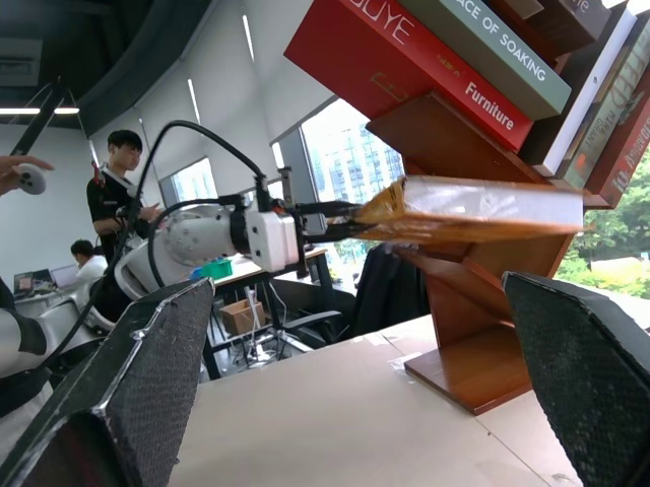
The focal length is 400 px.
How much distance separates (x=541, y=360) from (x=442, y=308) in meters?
0.493

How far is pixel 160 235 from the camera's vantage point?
0.369 m

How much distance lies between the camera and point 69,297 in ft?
1.446

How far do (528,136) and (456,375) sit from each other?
289 mm

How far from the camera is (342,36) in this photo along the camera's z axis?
1.040 ft

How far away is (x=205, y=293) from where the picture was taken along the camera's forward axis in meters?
0.096

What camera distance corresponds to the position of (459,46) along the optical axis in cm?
31.1

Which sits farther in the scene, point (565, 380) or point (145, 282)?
point (145, 282)

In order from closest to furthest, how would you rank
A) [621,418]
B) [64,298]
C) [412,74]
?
1. [621,418]
2. [412,74]
3. [64,298]

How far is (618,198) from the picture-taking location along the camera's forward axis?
34.0 centimetres

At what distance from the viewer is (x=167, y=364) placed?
73 mm

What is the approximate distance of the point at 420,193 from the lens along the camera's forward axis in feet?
0.819

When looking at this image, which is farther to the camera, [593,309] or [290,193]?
[290,193]

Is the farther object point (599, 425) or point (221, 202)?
point (221, 202)

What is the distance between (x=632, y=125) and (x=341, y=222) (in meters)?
0.254

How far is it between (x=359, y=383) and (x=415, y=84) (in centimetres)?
39.3

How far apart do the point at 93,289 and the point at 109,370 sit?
0.407 meters

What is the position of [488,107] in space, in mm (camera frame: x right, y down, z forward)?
(142, -115, 336)

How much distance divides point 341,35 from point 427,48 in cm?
6.8

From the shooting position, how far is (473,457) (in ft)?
1.182

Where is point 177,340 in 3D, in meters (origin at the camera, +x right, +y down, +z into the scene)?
(-0.028, 0.019, 0.078)

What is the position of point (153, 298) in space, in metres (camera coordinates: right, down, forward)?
(-0.033, 0.011, 0.078)

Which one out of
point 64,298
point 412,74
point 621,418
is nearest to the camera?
point 621,418
